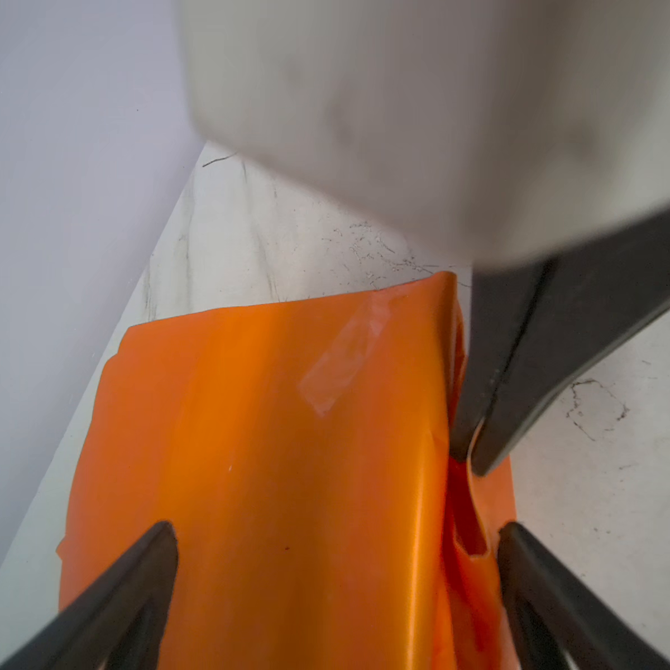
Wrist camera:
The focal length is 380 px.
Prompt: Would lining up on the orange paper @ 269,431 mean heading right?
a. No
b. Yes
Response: a

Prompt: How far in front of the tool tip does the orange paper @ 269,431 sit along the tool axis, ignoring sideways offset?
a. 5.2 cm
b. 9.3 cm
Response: a

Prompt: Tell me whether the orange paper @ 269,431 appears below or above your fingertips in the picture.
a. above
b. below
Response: a

